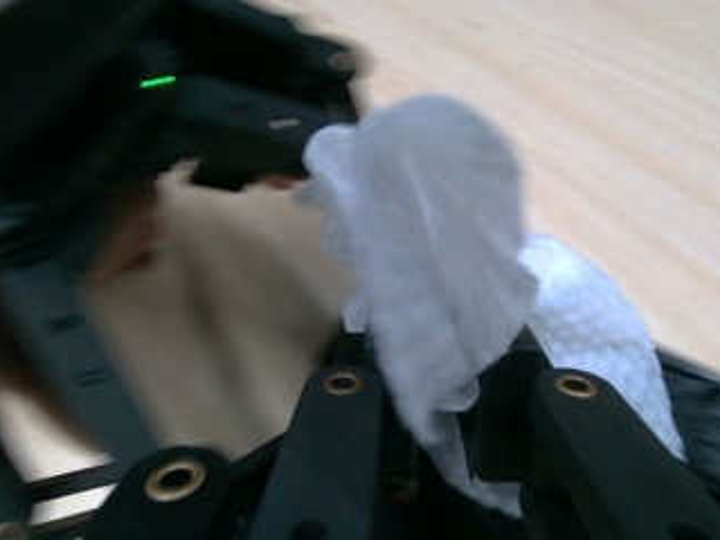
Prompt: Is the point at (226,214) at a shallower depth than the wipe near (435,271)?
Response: no

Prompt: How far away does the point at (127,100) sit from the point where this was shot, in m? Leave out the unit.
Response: 0.090

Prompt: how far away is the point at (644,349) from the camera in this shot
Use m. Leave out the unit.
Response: 0.093

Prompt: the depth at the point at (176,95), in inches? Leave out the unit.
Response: 3.8

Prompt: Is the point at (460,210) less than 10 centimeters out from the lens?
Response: yes

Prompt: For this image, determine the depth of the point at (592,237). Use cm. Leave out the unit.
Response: 17.1

